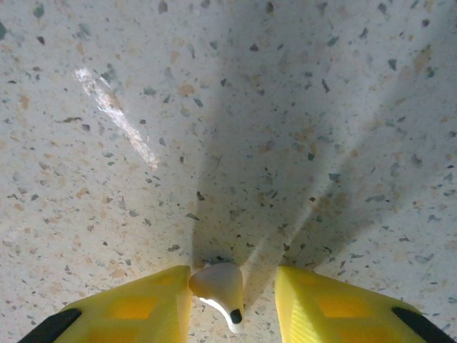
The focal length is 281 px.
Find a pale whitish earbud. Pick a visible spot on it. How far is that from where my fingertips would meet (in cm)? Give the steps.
Where the fingertips would meet: pixel (233, 278), depth ≈ 9.3 cm
Pale whitish earbud: pixel (218, 284), depth ≈ 8.2 cm
Ahead = object depth − fingertip depth = 8.2 − 9.3 = -1.1 cm
Right of the fingertips ≈ -0.5 cm
Down from the fingertips ≈ -0.2 cm
Distance = √(ahead² + right² + down²) = √((-1.1)² + (-0.5)² + (-0.2)²) = 1.2 cm
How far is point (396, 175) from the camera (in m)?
0.074
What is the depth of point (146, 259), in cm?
9.4
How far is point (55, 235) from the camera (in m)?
0.093
